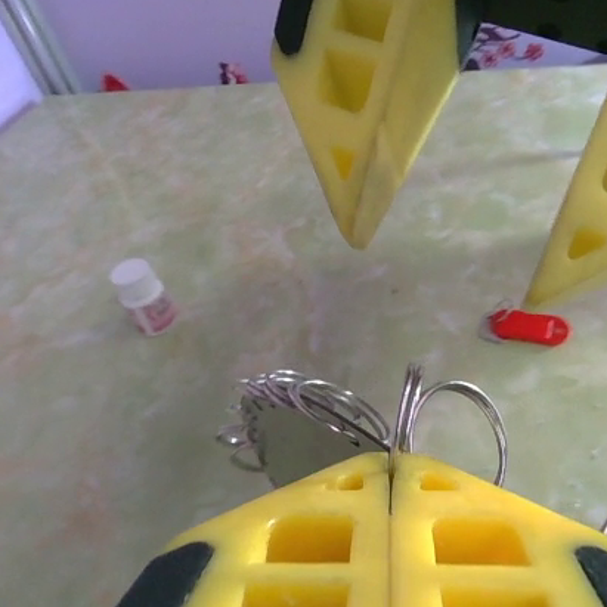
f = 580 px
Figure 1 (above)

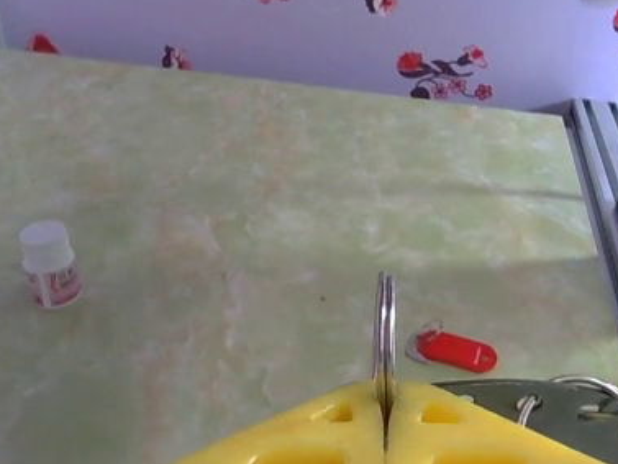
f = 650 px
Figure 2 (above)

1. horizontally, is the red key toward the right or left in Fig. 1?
right
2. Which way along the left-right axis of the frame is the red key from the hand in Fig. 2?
right
